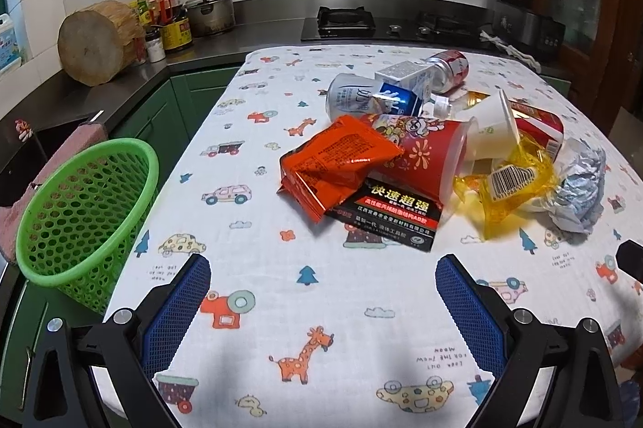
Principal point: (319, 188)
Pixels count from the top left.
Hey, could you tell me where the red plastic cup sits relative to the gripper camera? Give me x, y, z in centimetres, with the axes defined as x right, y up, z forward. (8.3, 1.8, 22.7)
